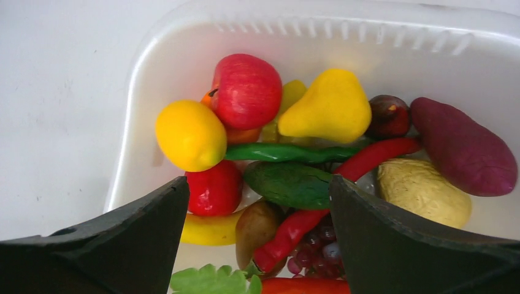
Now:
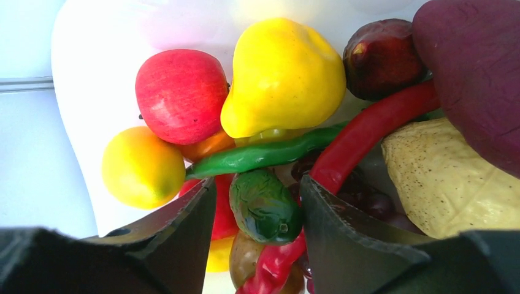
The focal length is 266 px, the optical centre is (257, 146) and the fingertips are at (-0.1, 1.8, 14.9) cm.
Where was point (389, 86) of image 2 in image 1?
[390, 134]
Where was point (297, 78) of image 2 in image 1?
[359, 112]
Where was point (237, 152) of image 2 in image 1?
[280, 146]
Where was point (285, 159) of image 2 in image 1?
[308, 160]
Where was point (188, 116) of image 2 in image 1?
[259, 108]
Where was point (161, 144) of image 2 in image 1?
[219, 121]
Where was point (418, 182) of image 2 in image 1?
[405, 188]
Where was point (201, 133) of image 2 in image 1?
[256, 124]
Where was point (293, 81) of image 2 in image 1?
[356, 112]
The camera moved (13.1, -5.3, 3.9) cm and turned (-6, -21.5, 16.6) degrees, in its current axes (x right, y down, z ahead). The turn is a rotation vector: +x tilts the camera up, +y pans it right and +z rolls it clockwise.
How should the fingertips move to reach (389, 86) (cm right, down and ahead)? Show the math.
In image 1: (390, 134)
Lens distortion: small
With the camera's turn undone = (390, 134) rotated by (6, 21.5, -16.6) degrees = (538, 28)
Parallax in x = 538 - 389 = 149 px
Pixels from centre = 538 - 257 = 281 px
Depth = (focal length · move right - pixels from centre · move ahead) / parallax = (266 · 13.1 - 281 · 3.9) / 149 = (3484.6 - 1095.9) / 149 = 2388.7 / 149 = 16.0 cm
Right of the camera ≈ 8.1 cm
Down from the camera ≈ -3.7 cm
Offset = (right, down, depth) - fingertips = (8.1, -3.7, 16.0) - (-0.1, 1.8, 14.9) = (8.2, -5.5, 1.1) cm
Would the fingertips close on that exact spot? no
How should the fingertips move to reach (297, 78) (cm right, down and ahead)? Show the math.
In image 1: (359, 112)
Lens distortion: small
With the camera's turn undone = (359, 112) rotated by (6, 21.5, -16.6) degrees = (480, 17)
Parallax in x = 480 - 297 = 183 px
Pixels from centre = 480 - 257 = 223 px
Depth = (focal length · move right - pixels from centre · move ahead) / parallax = (266 · 13.1 - 223 · 3.9) / 183 = (3484.6 - 869.7) / 183 = 2614.9 / 183 = 14.3 cm
Right of the camera = (x - centre x) · depth / focal length = (297 - 257) · 14.3 / 266 = 2.2 cm
Down from the camera = (y - centre y) · depth / focal length = (78 - 146) · 14.3 / 266 = -3.7 cm
Offset = (right, down, depth) - fingertips = (2.2, -3.7, 14.3) - (-0.1, 1.8, 14.9) = (2.3, -5.5, -0.6) cm
Would the fingertips close on that exact spot? no
